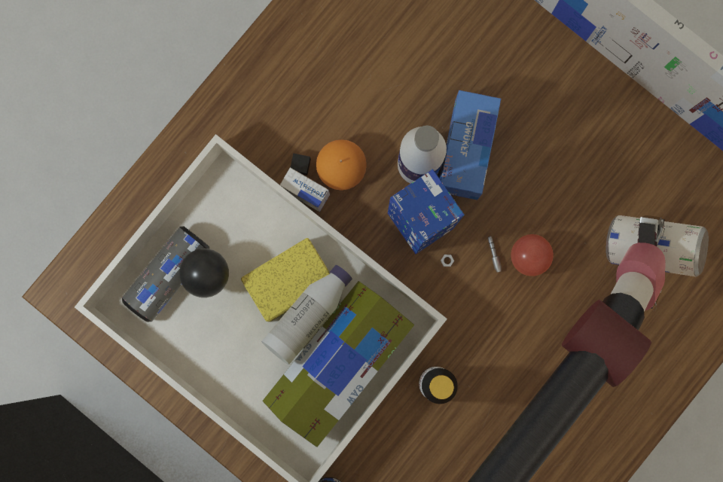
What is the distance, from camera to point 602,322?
144.5 cm

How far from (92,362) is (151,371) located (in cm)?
91.8

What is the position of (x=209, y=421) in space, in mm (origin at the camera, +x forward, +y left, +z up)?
(1729, 211, -251)

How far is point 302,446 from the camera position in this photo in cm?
172.3

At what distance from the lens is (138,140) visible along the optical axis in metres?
2.646

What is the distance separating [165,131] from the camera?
69.35 inches

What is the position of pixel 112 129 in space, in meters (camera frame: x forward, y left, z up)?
(2.648, 0.530, 0.238)

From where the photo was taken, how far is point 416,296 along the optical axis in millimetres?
1667

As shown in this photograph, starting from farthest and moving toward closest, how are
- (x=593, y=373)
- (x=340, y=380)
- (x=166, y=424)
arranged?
(x=166, y=424)
(x=340, y=380)
(x=593, y=373)

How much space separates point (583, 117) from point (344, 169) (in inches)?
13.89

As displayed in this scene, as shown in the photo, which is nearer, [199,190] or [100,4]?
[199,190]

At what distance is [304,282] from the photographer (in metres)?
1.701

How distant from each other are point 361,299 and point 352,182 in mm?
163

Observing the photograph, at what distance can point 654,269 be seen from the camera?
5.097 feet

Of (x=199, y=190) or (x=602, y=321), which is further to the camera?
(x=199, y=190)

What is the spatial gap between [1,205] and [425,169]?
52.28 inches

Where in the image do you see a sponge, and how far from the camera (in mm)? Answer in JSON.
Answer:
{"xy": [284, 279], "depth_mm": 1702}

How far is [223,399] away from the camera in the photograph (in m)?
1.728
